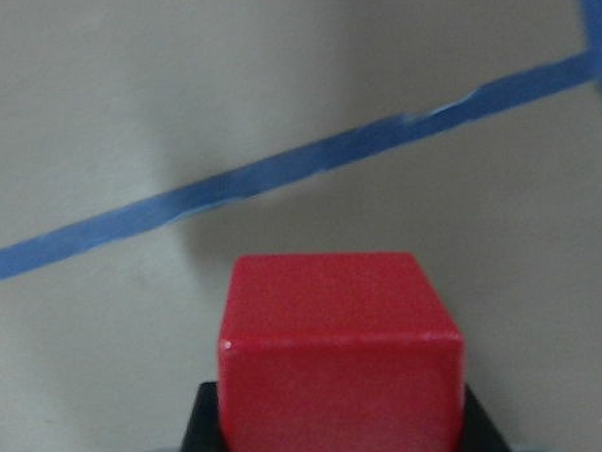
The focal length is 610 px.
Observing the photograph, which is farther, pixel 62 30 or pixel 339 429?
pixel 62 30

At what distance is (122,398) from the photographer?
21.4 cm

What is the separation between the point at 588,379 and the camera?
215 mm

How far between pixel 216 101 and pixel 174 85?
1.4 centimetres

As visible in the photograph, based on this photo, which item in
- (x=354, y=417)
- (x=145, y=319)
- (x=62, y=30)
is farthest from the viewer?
(x=145, y=319)

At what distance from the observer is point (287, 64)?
185mm

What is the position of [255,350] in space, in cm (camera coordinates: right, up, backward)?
(-1.0, -2.6, -12.9)

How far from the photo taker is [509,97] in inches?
7.45

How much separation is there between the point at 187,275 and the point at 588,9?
0.494 feet

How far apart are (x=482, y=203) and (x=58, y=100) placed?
0.139 meters

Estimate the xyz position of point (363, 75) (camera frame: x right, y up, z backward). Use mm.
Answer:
(19, 47, -187)

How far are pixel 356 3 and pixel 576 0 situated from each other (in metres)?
0.066

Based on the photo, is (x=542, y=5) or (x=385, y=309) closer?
(x=385, y=309)

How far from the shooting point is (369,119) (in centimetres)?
19.0

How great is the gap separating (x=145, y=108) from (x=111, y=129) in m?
0.013

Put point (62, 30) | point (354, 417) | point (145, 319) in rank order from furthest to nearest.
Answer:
point (145, 319), point (62, 30), point (354, 417)

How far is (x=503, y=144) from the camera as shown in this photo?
0.634 feet

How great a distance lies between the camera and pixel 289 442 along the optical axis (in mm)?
134

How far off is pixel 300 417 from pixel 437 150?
0.099 meters

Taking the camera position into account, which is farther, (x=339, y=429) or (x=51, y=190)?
(x=51, y=190)

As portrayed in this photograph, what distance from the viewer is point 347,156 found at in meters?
0.193

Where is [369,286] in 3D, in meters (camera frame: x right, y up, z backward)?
(0.017, -0.015, -0.153)

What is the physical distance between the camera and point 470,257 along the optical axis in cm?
20.3
